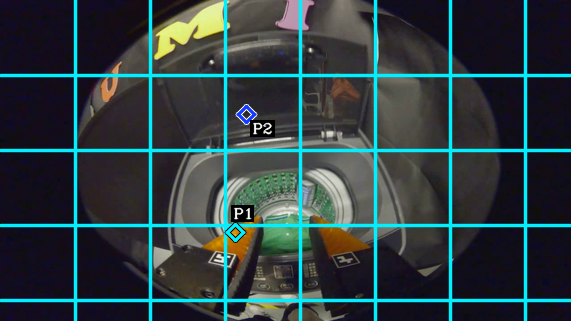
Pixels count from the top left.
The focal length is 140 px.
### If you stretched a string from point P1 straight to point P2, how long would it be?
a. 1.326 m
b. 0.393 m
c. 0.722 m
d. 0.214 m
d

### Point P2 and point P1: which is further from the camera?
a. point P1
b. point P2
b

